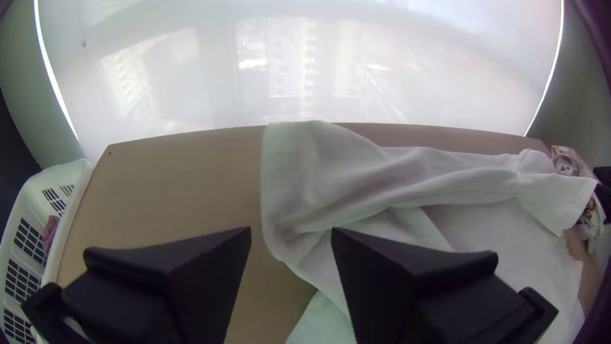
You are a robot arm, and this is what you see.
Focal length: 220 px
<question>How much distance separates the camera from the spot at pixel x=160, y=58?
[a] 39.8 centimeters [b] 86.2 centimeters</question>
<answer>a</answer>
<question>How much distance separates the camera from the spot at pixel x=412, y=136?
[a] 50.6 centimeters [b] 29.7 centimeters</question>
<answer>b</answer>
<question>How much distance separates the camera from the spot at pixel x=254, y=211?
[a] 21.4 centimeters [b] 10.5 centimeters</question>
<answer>a</answer>
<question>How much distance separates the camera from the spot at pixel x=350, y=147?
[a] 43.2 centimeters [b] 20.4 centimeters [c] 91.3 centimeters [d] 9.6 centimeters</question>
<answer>b</answer>
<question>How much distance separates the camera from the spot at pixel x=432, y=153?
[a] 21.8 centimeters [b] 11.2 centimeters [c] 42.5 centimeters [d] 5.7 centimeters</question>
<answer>a</answer>
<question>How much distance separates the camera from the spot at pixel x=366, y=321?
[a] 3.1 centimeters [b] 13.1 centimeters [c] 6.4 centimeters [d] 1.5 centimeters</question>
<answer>c</answer>
